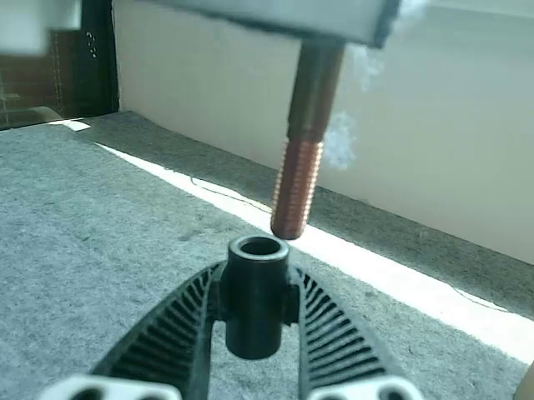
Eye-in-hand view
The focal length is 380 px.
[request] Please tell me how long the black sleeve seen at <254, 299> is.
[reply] about 3.9 cm
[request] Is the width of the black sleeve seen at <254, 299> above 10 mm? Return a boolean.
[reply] true
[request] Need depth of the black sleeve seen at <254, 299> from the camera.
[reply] about 11.3 cm
